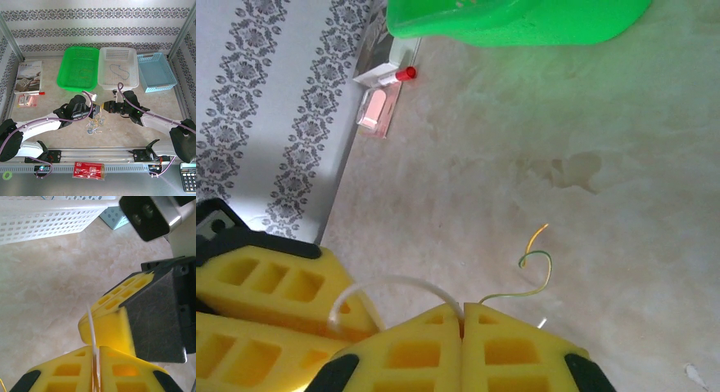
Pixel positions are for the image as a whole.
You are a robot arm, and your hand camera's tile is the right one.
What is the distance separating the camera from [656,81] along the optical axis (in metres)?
0.19

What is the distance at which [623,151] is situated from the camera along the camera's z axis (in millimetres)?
196

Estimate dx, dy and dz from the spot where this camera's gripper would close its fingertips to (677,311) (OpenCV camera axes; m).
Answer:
(0.106, 0.019, 0.062)

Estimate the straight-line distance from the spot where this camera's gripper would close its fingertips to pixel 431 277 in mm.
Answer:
235

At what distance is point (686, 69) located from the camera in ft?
0.58

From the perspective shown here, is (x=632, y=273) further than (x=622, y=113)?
No

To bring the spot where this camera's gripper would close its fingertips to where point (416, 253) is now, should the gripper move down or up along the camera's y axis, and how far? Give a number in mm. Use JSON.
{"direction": "down", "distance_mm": 24}

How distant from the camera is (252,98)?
584 mm

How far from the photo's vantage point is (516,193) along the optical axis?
258 millimetres

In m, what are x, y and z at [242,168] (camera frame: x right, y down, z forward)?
(-0.407, -0.058, 0.601)

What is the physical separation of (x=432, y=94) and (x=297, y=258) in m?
0.34

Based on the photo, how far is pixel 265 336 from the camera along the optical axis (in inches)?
3.32

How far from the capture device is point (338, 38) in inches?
25.01

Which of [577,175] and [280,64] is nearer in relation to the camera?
[577,175]

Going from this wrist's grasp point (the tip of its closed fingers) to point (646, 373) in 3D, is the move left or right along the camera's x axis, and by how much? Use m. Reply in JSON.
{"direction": "right", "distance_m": 0.094}

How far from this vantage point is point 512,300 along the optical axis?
236 millimetres

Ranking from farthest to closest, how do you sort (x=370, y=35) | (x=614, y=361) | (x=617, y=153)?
1. (x=370, y=35)
2. (x=617, y=153)
3. (x=614, y=361)

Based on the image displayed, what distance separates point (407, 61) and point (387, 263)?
298 mm

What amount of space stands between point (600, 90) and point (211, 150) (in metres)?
0.64

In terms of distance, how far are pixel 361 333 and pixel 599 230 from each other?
6.20 inches

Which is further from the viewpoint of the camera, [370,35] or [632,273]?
[370,35]

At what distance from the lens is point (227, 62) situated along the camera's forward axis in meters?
0.55

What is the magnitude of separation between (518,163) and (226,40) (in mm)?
579

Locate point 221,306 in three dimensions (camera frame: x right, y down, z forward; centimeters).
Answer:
(-7.1, 3.2, 9.6)

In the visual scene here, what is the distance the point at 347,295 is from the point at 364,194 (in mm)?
440

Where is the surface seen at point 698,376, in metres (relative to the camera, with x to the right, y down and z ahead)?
(0.108, 0.080, 0.143)

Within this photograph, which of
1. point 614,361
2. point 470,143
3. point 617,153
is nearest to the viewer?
point 614,361
